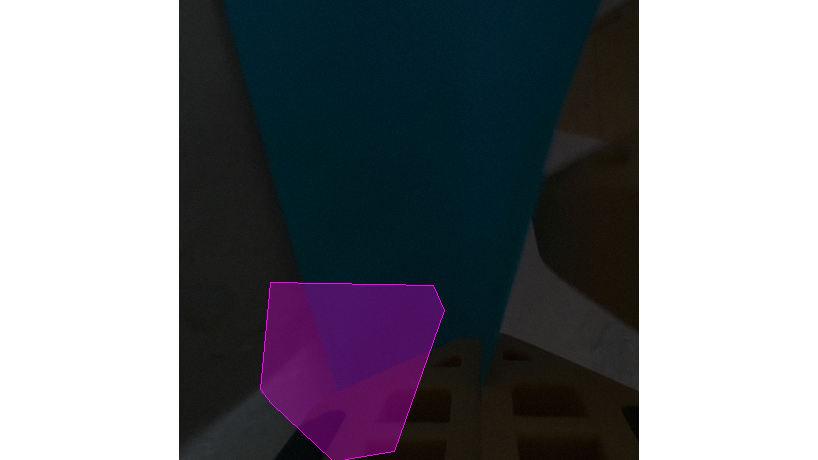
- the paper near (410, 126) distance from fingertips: 2.0 in
